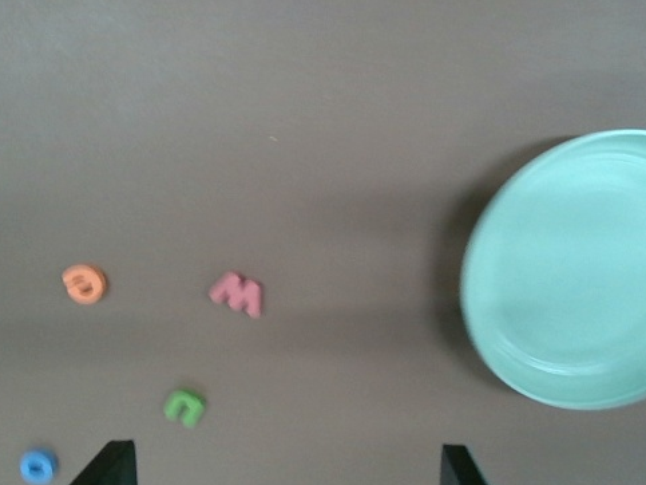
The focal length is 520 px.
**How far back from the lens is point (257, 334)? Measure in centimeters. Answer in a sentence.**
From the lens, point (257, 334) is about 37.8 cm away.

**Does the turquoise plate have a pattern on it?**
No, it looks plain, with no printed pattern.

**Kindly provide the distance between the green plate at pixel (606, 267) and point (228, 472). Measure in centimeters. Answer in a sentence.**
From the green plate at pixel (606, 267) to point (228, 472) it is 32.8 cm.

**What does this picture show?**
Four small colourful letter-shaped pieces and part of a turquoise plate lie on a plain surface, with dark gripper tips at the bottom edge.

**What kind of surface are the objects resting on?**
They are on a plain, flat, grey-brown surface.

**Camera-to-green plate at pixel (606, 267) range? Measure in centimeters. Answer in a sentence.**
The camera is separated from the green plate at pixel (606, 267) by 36.9 cm.

